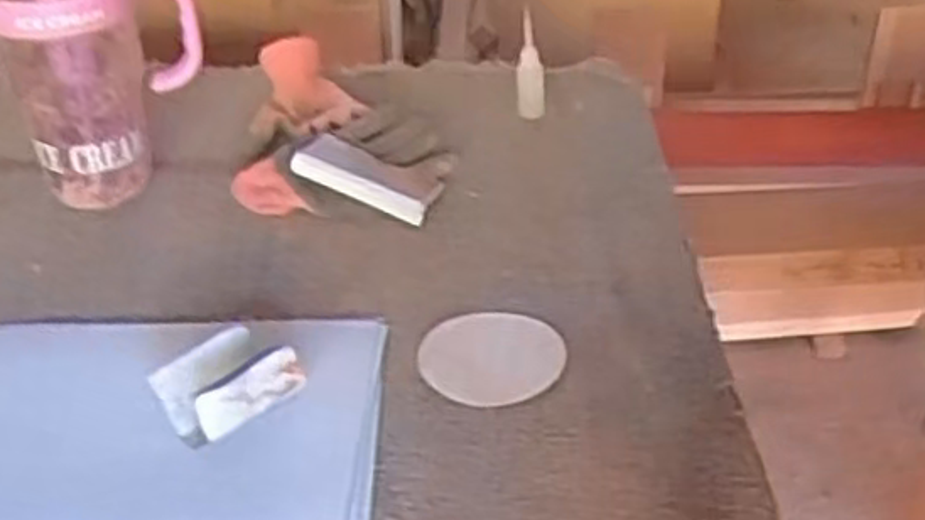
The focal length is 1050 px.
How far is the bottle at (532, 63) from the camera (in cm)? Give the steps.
Edges: (527, 7), (531, 120)
True span ≈ 11.1 cm
Span in the image = √((531 - 527)² + (120 - 7)²) = 113 px
Depth = focal length × true span / span in the image = 1050 × 11.1 / 113 = 103.1 cm
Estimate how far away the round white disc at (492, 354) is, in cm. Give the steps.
Edges: (416, 359), (567, 359)
True span ≈ 10.0 cm
Span in the image = 567 - 416 = 151 px
Depth = focal length × true span / span in the image = 1050 × 10.0 / 151 = 69.5 cm
